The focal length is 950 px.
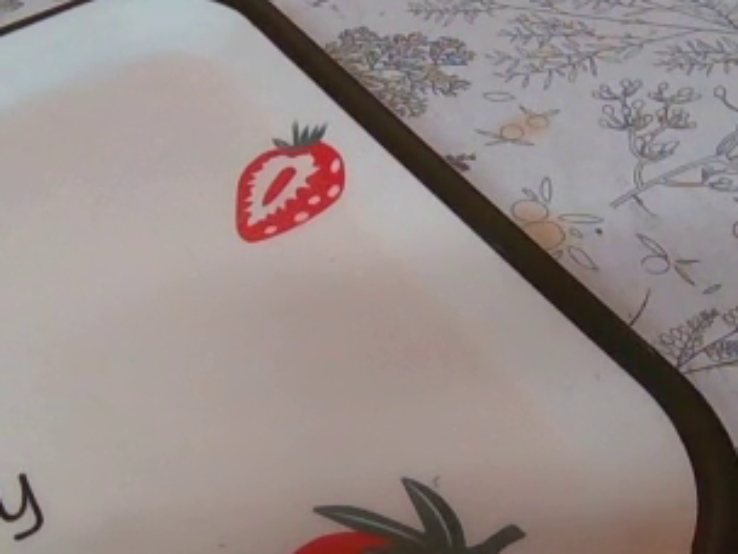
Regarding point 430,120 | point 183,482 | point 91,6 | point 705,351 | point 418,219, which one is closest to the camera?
point 183,482

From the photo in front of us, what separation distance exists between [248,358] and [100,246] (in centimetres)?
5.9

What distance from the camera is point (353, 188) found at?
0.257 m

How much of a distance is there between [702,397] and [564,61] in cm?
14.5

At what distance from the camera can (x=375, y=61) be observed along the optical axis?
31.0 centimetres

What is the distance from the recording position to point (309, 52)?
28.7cm

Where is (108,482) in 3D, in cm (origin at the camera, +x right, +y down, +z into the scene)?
(-5.6, 4.4, 20.0)

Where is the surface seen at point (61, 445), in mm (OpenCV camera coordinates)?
(-69, 38, 207)

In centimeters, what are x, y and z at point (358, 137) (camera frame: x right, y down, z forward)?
(-0.3, -3.7, 26.3)

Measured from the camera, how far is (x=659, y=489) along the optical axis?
18.9 cm

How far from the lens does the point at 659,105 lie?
0.936ft

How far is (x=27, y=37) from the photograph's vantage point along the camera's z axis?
30.8 centimetres

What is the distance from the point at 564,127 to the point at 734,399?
103 mm

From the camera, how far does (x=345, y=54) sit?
314 millimetres

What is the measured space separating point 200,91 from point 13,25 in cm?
6.7

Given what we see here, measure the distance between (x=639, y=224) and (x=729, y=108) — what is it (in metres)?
0.058

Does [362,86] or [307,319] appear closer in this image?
[307,319]

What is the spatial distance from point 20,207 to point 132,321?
2.35 inches

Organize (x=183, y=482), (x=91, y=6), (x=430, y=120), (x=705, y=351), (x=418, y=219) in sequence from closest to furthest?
(x=183, y=482) → (x=705, y=351) → (x=418, y=219) → (x=430, y=120) → (x=91, y=6)

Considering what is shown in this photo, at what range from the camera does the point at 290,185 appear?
0.863 feet

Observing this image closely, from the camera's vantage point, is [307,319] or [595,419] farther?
[307,319]

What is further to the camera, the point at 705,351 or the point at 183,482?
the point at 705,351

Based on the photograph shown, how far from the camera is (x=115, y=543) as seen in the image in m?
0.189
